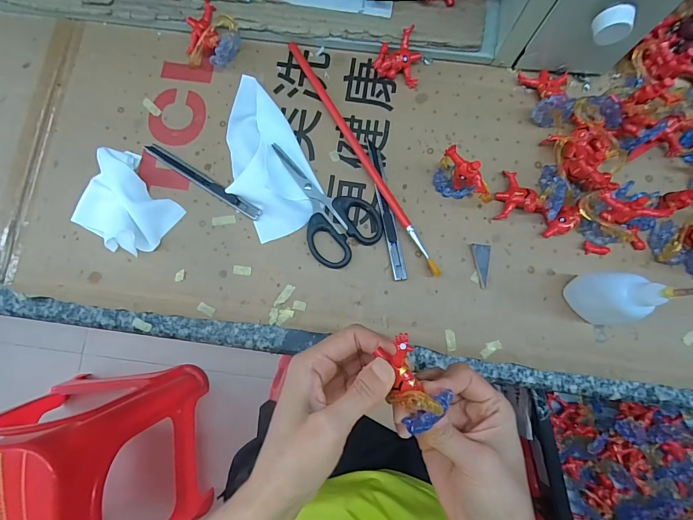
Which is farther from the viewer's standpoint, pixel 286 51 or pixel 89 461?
pixel 89 461

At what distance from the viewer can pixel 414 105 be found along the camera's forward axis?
0.36 meters

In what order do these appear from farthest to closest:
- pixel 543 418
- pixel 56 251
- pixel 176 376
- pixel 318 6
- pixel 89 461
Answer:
pixel 176 376
pixel 89 461
pixel 543 418
pixel 318 6
pixel 56 251

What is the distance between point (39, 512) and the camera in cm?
51.8

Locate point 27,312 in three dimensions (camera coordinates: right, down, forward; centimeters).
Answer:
(-29.6, 4.9, 32.3)

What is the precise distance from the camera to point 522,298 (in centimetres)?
32.7

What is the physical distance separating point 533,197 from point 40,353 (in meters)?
1.77

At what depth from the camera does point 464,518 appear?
23.5 cm

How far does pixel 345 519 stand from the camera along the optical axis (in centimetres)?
31.7

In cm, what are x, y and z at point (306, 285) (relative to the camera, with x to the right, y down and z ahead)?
(-3.7, 2.3, 32.3)

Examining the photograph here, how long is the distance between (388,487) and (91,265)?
0.35m

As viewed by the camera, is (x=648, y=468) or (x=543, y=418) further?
(x=648, y=468)

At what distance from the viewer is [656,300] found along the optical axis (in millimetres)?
251

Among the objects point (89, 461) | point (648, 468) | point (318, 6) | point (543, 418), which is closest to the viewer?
point (318, 6)

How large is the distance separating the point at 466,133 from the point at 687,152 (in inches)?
7.82

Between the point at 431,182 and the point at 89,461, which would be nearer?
the point at 431,182

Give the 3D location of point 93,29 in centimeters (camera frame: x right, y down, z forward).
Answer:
(-25.7, -23.3, 36.8)

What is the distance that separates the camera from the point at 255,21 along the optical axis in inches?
13.85

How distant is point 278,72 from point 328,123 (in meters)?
0.07

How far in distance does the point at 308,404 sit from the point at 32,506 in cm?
61.6

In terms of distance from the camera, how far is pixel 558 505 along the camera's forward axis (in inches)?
18.00

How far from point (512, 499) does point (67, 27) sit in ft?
1.82

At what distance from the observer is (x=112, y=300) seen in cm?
31.6
